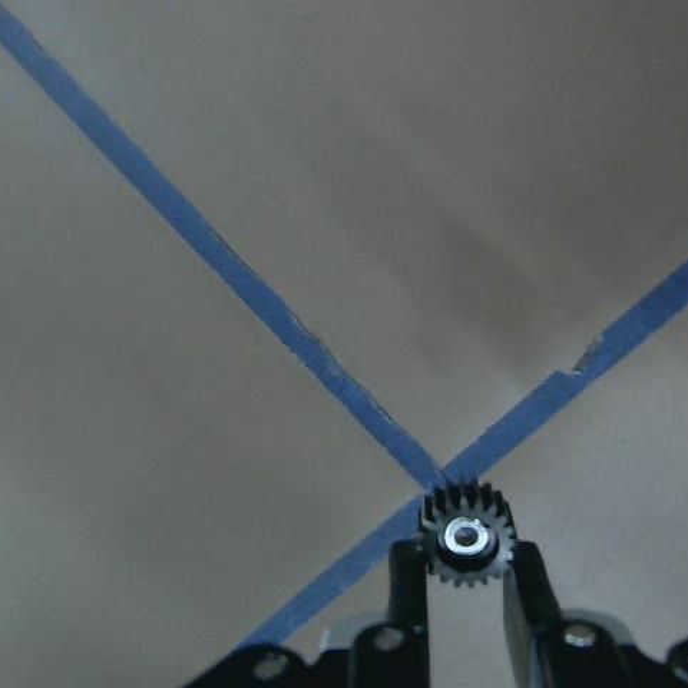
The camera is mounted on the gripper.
you need to point at the small black bearing gear - up or down in your camera picture?

Up.

